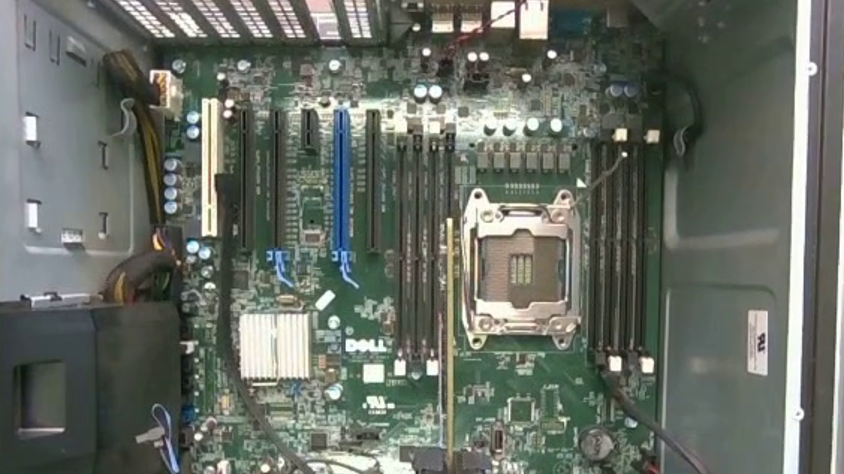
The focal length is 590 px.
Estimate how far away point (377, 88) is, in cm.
38.0
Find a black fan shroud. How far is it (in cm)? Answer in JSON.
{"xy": [47, 391], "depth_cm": 25.4}
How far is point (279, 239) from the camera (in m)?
0.380
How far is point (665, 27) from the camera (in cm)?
33.2
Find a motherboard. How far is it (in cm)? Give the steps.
Pixel: (332, 376)
Opposite edges: (187, 256), (659, 249)
Size in pixels = sqrt((659 - 187)**2 + (256 - 249)**2) = 472 px
Physical size ~ 30.5 cm
Depth = focal length * physical size / size in pixels = 590 * 30.5 / 472 = 38.1 cm
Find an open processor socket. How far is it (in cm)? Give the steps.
Pixel: (521, 266)
Opposite edges: (521, 204), (521, 334)
Size in pixels = 334 - 204 = 130 px
Physical size ~ 8.4 cm
Depth = focal length * physical size / size in pixels = 590 * 8.4 / 130 = 38.1 cm
